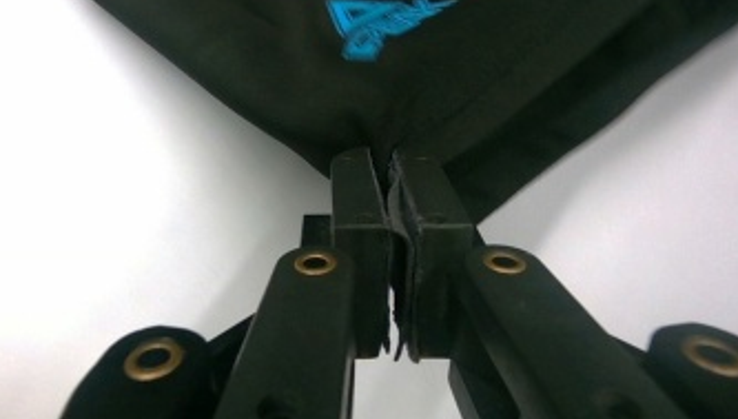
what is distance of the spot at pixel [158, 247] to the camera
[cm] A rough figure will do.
Approximately 16 cm.
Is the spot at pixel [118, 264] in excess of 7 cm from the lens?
Yes.
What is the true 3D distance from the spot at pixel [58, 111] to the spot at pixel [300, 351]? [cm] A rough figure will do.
Approximately 17 cm.
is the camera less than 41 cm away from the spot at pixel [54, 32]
Yes.
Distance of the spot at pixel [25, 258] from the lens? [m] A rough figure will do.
Approximately 0.15 m.
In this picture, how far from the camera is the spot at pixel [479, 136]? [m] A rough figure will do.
Approximately 0.16 m.
